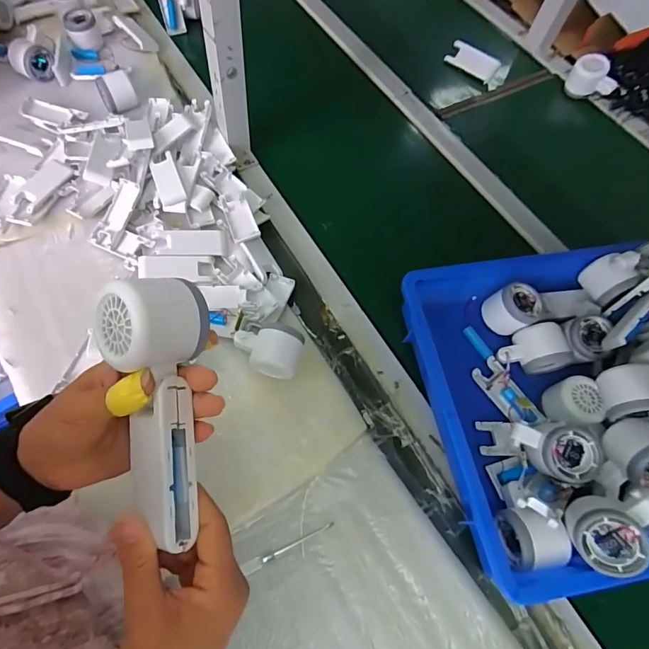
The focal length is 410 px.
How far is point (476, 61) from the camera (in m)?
0.825
